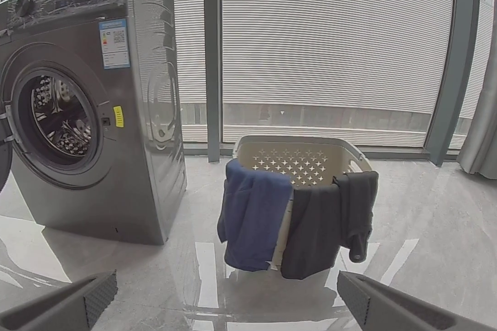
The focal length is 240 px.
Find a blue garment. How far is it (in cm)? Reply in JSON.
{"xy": [255, 195], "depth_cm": 53.4}
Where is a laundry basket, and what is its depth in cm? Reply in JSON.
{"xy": [309, 161], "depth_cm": 78.3}
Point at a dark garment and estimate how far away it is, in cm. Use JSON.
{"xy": [358, 188], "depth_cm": 51.7}
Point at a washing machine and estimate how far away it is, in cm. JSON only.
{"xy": [75, 110], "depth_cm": 67.8}
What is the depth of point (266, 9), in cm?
108.8
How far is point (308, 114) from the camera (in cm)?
133.5
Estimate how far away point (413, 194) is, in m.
0.992
